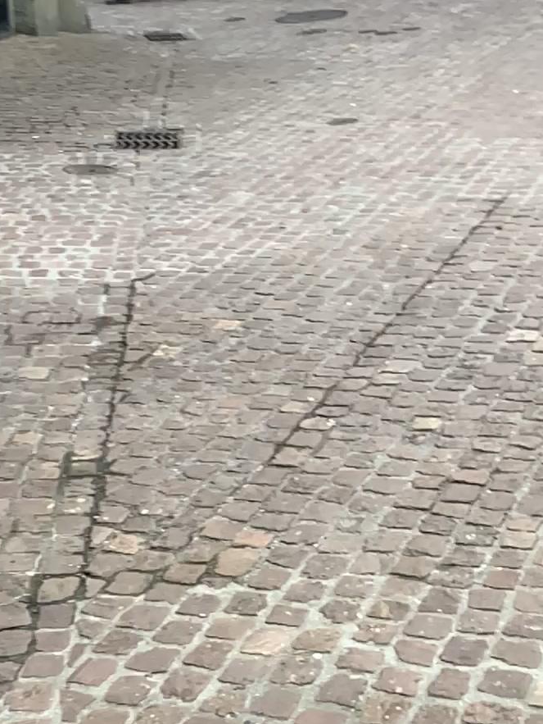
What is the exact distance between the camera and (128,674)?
2.67 meters

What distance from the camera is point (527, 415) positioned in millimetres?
3670

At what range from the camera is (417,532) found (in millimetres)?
3097

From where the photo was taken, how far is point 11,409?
4.01m

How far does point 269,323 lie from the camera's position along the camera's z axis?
4.64 meters

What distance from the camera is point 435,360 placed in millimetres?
4151

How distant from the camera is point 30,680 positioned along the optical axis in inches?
105

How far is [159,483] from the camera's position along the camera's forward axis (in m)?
3.50

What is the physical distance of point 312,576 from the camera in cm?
296
